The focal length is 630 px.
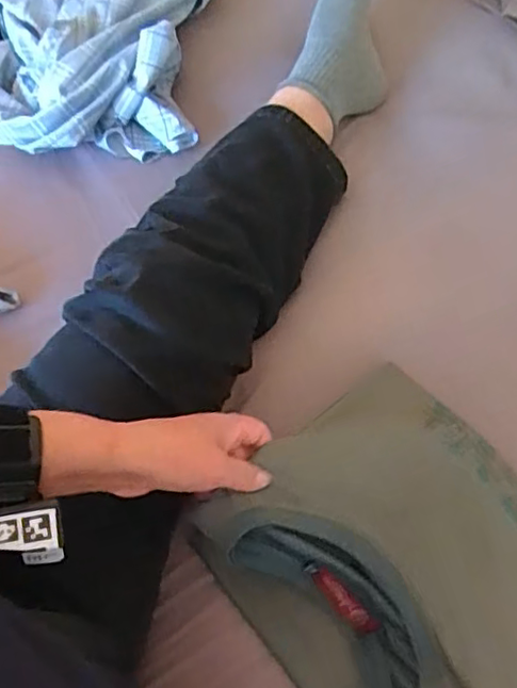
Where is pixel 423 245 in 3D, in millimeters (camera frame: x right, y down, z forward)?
(173, -101, 661)

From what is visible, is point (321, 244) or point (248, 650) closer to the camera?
point (248, 650)

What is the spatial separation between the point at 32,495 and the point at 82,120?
0.47m

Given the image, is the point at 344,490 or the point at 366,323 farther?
the point at 366,323

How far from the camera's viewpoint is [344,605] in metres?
0.46

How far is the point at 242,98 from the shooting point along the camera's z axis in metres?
0.77

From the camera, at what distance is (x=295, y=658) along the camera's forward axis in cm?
47.7

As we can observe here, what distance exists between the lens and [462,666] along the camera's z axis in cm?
41.9

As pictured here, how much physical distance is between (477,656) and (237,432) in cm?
23.4

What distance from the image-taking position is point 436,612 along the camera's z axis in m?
0.44

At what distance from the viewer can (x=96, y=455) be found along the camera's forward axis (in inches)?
15.96

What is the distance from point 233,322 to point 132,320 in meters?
0.09

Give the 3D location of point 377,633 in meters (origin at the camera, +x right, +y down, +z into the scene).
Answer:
(0.089, 0.216, 0.450)

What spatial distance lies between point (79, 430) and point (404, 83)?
0.60 m

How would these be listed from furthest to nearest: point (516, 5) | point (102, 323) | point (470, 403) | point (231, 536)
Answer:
point (516, 5) → point (470, 403) → point (102, 323) → point (231, 536)

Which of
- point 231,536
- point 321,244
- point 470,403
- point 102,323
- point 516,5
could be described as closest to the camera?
point 231,536

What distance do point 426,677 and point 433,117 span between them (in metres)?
0.59

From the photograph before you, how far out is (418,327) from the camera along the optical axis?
0.63 metres

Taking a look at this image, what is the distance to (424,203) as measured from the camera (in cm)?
68.1

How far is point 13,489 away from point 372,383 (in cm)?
31.2

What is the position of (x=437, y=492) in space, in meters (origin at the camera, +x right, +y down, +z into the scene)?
(0.140, 0.116, 0.478)

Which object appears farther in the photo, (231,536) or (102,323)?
(102,323)

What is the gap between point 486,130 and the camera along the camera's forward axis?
28.65 inches
